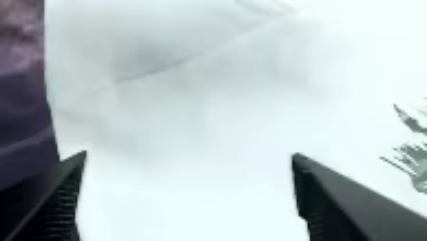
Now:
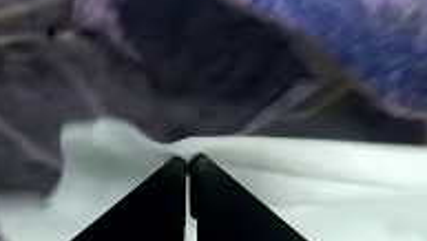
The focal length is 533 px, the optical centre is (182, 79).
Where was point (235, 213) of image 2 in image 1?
on the gripper
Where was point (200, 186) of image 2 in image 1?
on the gripper
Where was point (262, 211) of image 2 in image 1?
on the gripper
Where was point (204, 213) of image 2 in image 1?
on the gripper
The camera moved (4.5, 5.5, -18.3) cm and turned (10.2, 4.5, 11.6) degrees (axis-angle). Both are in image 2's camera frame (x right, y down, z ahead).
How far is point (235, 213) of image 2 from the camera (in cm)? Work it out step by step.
Match in image 1: it moves with the camera, so can't triangulate
Depth ≈ 11.4 cm
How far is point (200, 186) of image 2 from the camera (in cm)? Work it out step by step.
Match in image 1: it moves with the camera, so can't triangulate
Depth ≈ 13.7 cm
